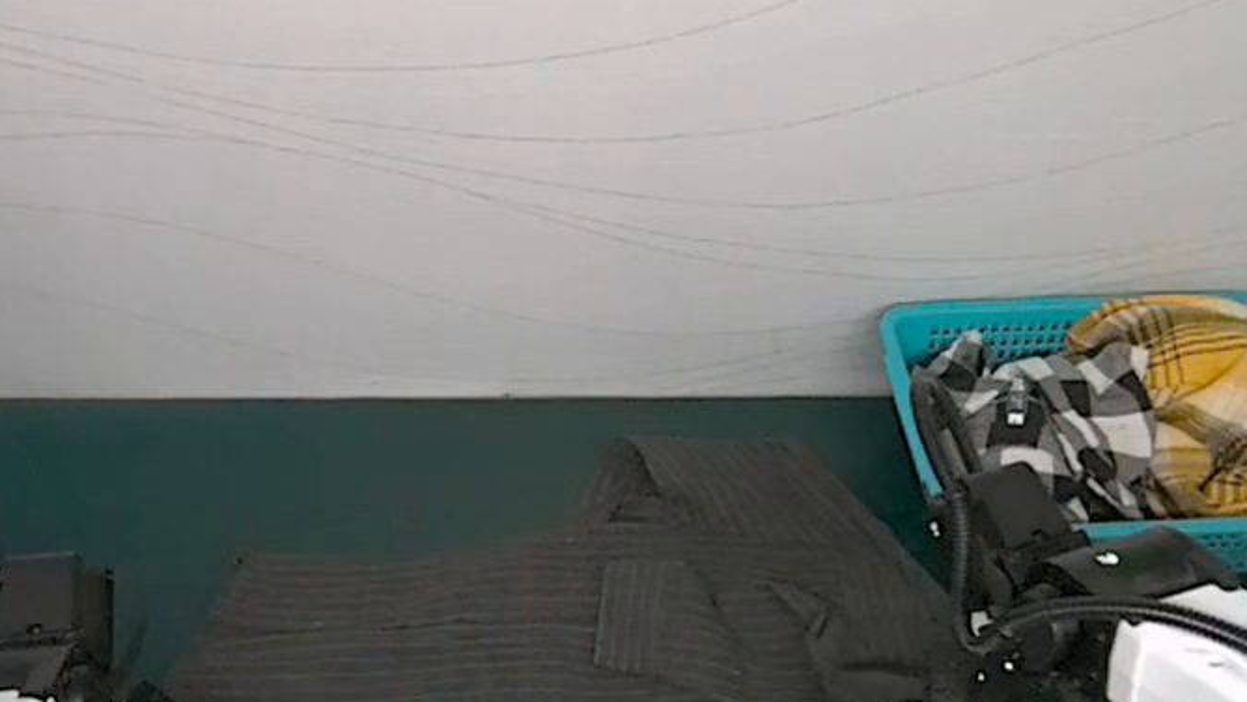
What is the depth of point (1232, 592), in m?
0.609
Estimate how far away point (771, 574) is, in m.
1.120
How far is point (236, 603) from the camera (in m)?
1.080
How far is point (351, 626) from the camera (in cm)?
107.5
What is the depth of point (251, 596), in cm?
109.2
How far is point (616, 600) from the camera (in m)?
1.074
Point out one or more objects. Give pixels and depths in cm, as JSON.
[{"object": "yellow plaid shirt", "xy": [1234, 432], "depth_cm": 110.1}]
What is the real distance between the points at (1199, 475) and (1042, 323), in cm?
19.0
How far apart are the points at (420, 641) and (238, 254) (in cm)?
36.6
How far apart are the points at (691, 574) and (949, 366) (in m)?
0.290
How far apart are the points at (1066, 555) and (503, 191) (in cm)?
62.5
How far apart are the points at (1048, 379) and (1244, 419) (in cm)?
15.2
